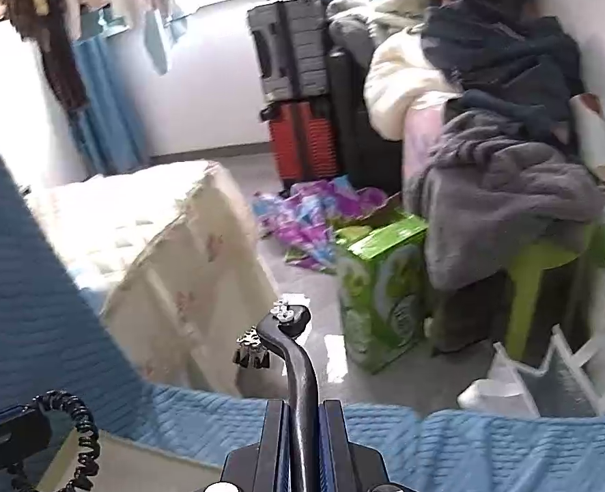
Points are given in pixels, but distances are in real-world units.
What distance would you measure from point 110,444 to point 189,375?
33.8cm

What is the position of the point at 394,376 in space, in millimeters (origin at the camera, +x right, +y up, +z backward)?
(229, -319, -982)

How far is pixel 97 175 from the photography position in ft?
7.880

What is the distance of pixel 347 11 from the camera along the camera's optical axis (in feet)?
4.709

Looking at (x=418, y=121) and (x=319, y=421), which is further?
(x=418, y=121)

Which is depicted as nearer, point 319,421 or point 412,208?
point 319,421

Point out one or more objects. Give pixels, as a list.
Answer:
- black hair clip (252,357)

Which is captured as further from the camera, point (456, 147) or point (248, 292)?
point (248, 292)

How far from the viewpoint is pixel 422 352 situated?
3.350ft

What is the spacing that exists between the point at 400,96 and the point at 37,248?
0.951 meters

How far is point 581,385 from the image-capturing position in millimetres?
549

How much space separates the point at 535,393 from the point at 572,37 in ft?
3.062

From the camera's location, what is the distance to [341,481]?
76 millimetres

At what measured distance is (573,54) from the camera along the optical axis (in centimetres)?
82.2

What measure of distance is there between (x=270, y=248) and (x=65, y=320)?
3.713ft

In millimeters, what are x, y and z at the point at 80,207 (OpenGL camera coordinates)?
(-448, 90, -766)

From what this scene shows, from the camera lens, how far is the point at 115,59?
2170mm

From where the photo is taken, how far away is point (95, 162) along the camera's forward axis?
2.356 m
